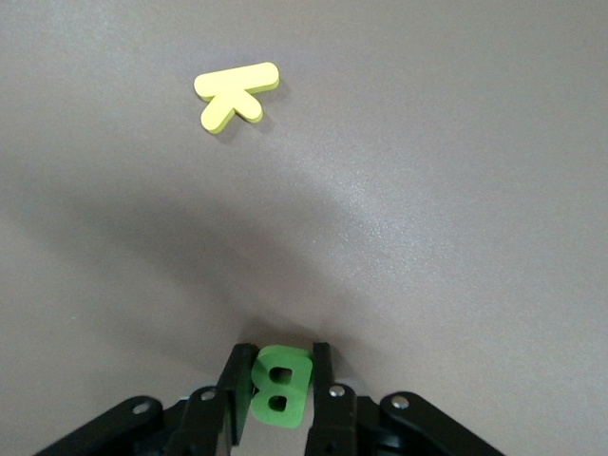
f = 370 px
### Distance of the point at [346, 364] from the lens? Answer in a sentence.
The z-distance from the camera to the point at [346, 364] is 15.6 centimeters.

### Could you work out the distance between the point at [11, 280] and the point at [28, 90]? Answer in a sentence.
distance from the point at [11, 280] to the point at [28, 90] is roughly 7.7 centimeters

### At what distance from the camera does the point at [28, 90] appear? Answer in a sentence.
Seen from the camera, the point at [28, 90] lies at a depth of 14.6 centimeters.

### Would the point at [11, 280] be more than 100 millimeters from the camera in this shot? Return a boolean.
True

